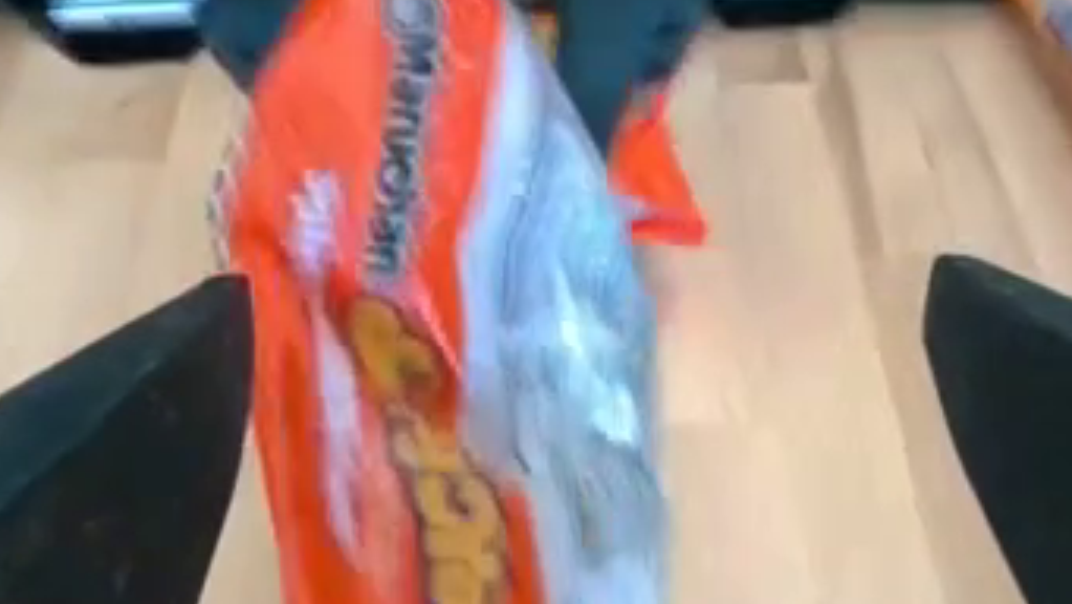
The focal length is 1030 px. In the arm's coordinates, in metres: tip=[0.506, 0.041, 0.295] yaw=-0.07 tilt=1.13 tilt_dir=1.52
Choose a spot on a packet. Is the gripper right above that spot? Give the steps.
Packet: pixel (432, 413)
Going straight down, the gripper lands at: (577, 403)
Offset right in the picture ≈ -0.017 m
Offset up in the picture ≈ -0.002 m
Picture right, in the arm's axes = (cos(yaw), sin(yaw)) = (cos(-0.07), sin(-0.07)) = (0.998, -0.070)
Picture up, in the arm's axes = (-sin(yaw), cos(yaw)) = (0.070, 0.998)
Move = offset right × picture right + offset up × picture up = -0.017 × (0.998, -0.070) + (-0.002) × (0.070, 0.998) = (-0.017, -0.001) m
Target = tip + move = (0.506, 0.041) + (-0.017, -0.001) = (0.489, 0.040) m
Distance to move = √((-0.017)² + (-0.001)²) = 0.017 m
Lined up (within 0.02 m)? 0.017 < 0.02, so yes
